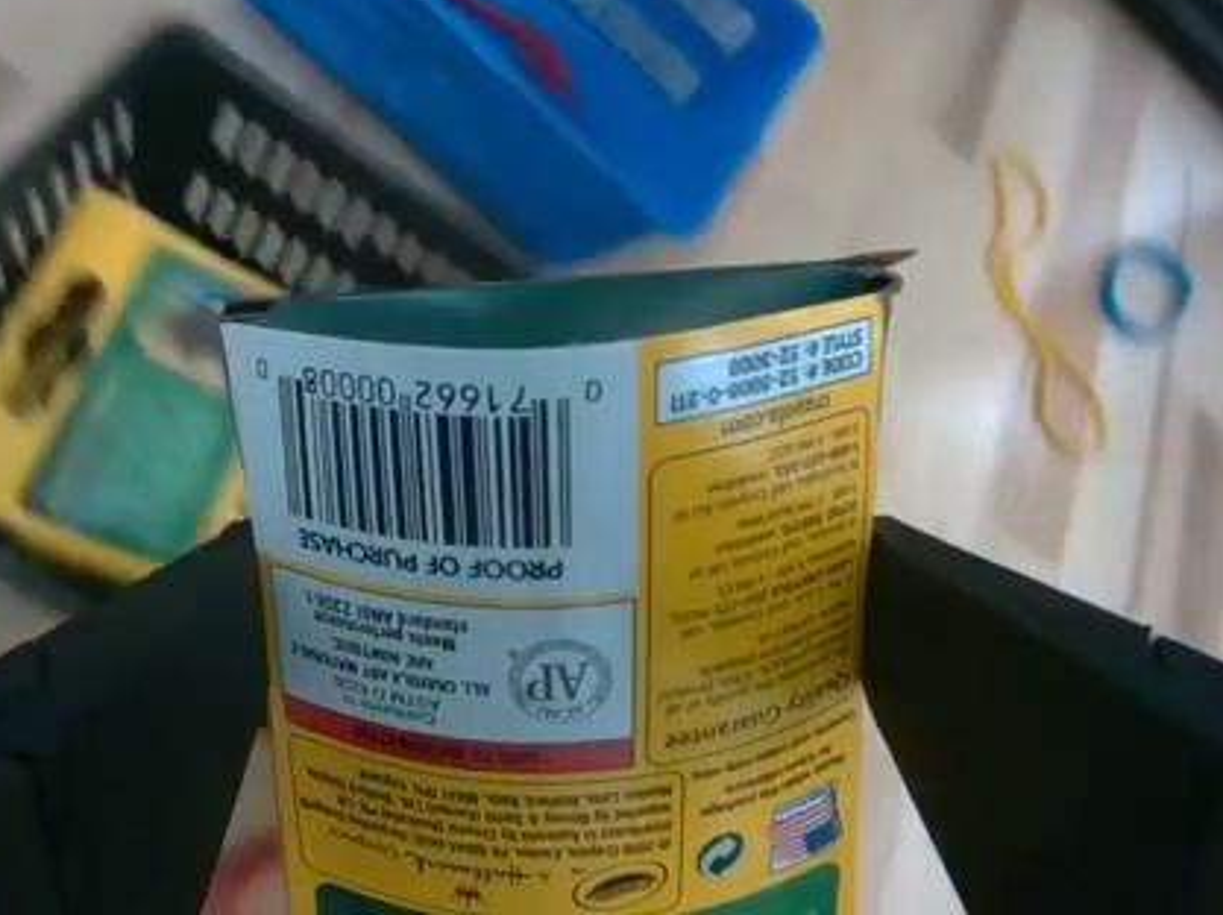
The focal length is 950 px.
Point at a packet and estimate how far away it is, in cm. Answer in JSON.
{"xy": [567, 605], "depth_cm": 8.5}
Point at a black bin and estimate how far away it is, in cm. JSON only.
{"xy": [101, 359], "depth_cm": 18.7}
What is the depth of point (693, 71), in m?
0.317
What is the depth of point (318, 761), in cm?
9.5
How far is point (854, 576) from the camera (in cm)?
9.8
